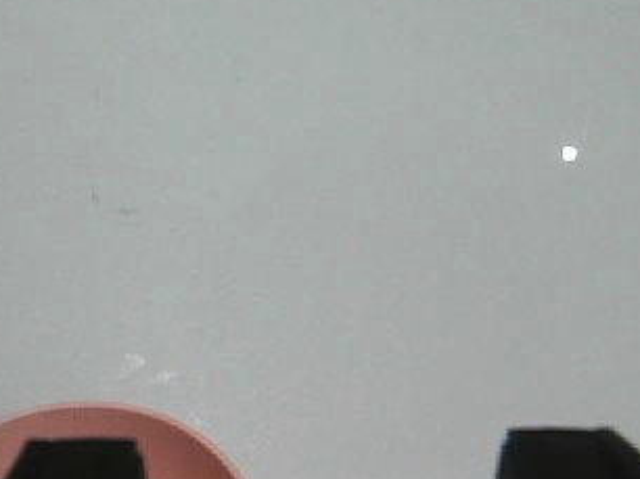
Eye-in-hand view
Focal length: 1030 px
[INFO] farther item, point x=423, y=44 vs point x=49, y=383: Point x=423, y=44
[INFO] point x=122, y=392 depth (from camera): 18.3 inches
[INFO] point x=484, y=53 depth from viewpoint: 26.8 inches
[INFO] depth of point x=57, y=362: 18.7 inches
